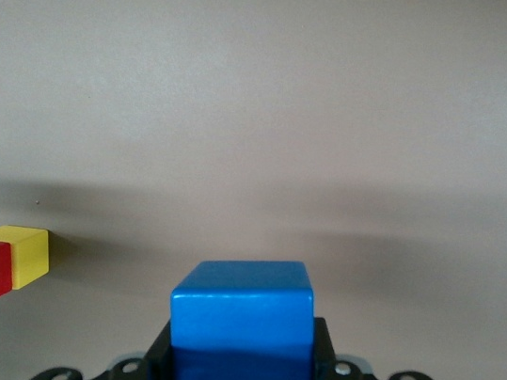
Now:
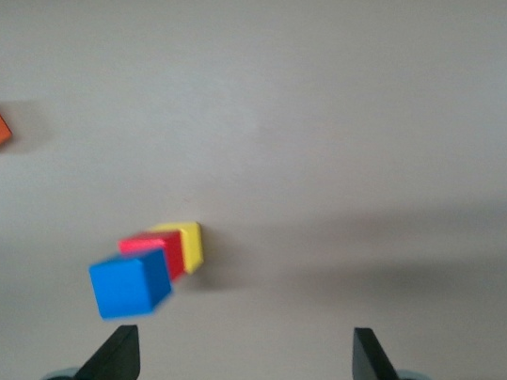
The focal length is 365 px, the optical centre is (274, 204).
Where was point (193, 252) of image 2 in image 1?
[27, 265]
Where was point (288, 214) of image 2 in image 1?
[147, 238]
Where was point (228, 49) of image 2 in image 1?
[100, 40]
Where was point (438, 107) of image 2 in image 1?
[323, 154]
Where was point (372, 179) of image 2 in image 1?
[241, 217]
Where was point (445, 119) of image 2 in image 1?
[327, 169]
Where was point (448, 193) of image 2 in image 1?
[318, 246]
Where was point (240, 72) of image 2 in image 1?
[111, 71]
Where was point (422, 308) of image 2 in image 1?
hidden
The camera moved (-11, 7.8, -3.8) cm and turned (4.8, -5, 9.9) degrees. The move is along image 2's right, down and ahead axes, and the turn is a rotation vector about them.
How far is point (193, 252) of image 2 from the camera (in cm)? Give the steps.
In image 1: (27, 265)
Lens distortion: small
With the camera's turn undone = (27, 265) rotated by (-4.8, 5, -9.9) degrees = (82, 331)
Parallax in x = 82 − 193 = -111 px
Pixels from centre = 82 − 274 = -192 px
Depth = (focal length × move right − pixels from centre × move ahead) / parallax = (365 × (-11) − (-192) × (-3.8)) / (-111) = (-4015 − 729.6) / (-111) = -4744.6 / (-111) = 42.7 cm
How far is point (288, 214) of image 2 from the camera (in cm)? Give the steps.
In image 1: (147, 238)
Lens distortion: small
With the camera's turn undone = (147, 238) rotated by (-4.8, 5, -9.9) degrees = (190, 286)
Parallax in x = 190 − 288 = -98 px
Pixels from centre = 190 − 274 = -84 px
Depth = (focal length × move right − pixels from centre × move ahead) / parallax = (365 × (-11) − (-84) × (-3.8)) / (-98) = (-4015 − 319.2) / (-98) = -4334.2 / (-98) = 44.2 cm
